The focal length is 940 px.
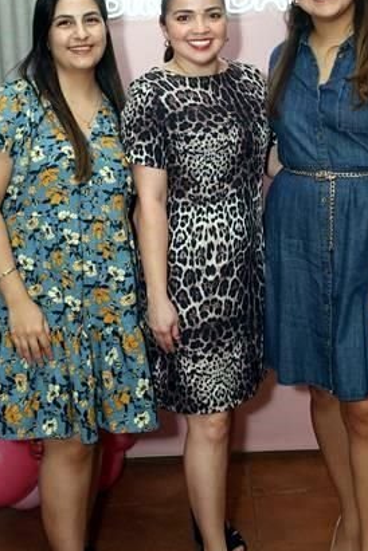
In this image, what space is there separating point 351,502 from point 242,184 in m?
0.80

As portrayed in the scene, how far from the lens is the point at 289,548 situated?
242 centimetres

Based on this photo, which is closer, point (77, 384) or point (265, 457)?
point (77, 384)

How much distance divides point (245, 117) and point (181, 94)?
155 mm

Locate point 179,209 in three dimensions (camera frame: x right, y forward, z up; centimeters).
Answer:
(-1, 201, 14)

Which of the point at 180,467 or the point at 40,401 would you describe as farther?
the point at 180,467

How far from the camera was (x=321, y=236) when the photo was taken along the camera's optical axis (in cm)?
193

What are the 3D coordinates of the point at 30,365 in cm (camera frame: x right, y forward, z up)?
(-32, 201, -18)

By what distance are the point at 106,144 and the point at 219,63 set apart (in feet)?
1.09

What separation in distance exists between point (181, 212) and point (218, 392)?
1.34 feet

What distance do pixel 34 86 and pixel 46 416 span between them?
2.25 ft

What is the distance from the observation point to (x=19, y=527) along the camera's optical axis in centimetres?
264

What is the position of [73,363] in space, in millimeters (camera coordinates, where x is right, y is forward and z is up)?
(-228, 2002, -180)

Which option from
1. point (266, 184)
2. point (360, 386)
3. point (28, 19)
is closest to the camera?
point (360, 386)

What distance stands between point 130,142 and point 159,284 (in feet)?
1.00

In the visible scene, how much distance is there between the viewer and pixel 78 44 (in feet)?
6.35

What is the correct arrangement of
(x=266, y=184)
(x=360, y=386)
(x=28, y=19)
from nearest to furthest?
1. (x=360, y=386)
2. (x=266, y=184)
3. (x=28, y=19)

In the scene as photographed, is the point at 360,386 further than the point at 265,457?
No

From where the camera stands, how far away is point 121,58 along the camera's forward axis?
264cm

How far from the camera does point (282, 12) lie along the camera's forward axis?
2560 millimetres

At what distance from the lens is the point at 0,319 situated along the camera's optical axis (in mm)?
2006

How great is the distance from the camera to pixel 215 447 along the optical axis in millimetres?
2143

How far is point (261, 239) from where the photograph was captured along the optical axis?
2.14 m
